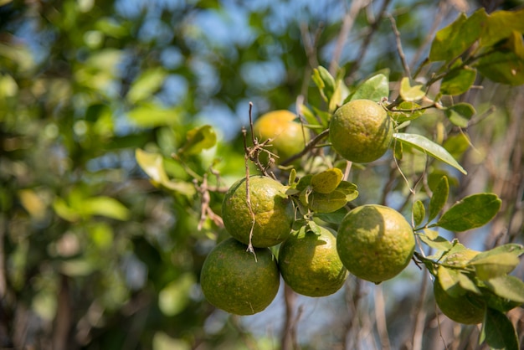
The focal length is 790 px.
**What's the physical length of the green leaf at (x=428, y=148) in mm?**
60 millimeters.

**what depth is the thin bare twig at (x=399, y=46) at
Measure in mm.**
759 millimeters.

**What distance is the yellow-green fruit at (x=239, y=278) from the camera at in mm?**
593 millimeters.

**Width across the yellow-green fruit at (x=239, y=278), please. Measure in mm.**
60 millimeters.

